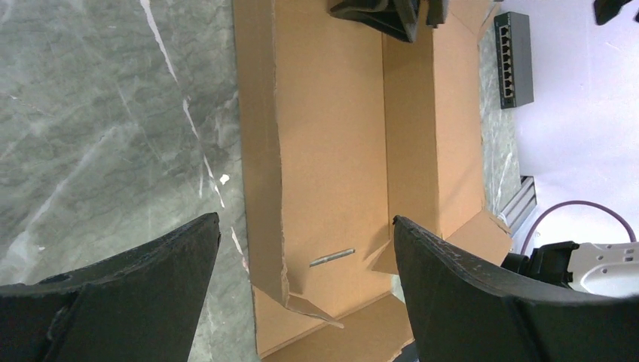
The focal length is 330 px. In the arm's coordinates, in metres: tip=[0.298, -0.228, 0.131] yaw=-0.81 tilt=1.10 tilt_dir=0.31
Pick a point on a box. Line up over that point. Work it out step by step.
Box: pixel (360, 101)
Where the gripper would land: (205, 210)
Gap right in the image ≈ 0.158 m
Gap up in the image ≈ 0.111 m
Image right, in the arm's axes = (cos(yaw), sin(yaw)) = (cos(-0.81), sin(-0.81)) = (0.689, -0.724)
Image up, in the arm's axes = (-sin(yaw), cos(yaw)) = (0.724, 0.689)
Move = gap right × image right + gap up × image up = 0.158 × (0.689, -0.724) + 0.111 × (0.724, 0.689) = (0.189, -0.038) m
Target = tip + move = (0.298, -0.228) + (0.189, -0.038) = (0.487, -0.266) m
Distance to move = √(0.189² + (-0.038)²) = 0.193 m
Lined up to begin with (within 0.02 m)? 0.193 ≥ 0.02, so no
